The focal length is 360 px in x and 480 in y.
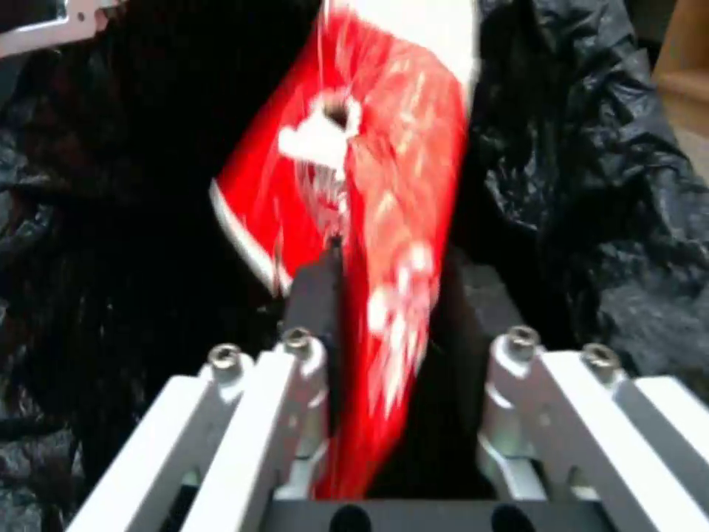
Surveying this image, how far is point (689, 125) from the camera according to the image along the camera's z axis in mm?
802

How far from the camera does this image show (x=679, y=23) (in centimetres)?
80.0
